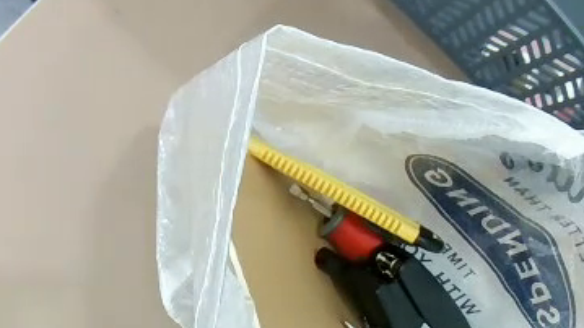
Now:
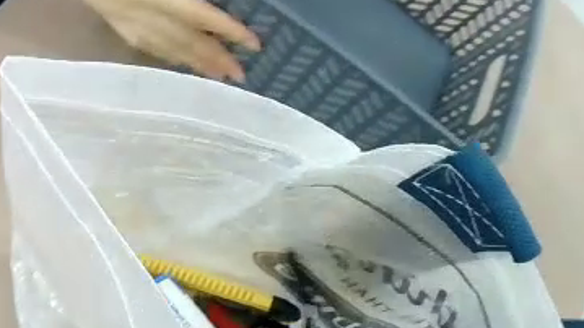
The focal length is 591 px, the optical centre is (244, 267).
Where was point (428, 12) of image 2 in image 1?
out of view
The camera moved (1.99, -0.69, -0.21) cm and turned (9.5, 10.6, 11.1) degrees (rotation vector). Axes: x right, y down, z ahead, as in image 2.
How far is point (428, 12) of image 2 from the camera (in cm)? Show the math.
In image 1: out of view, so can't triangulate
Depth by eye: about 50.6 cm
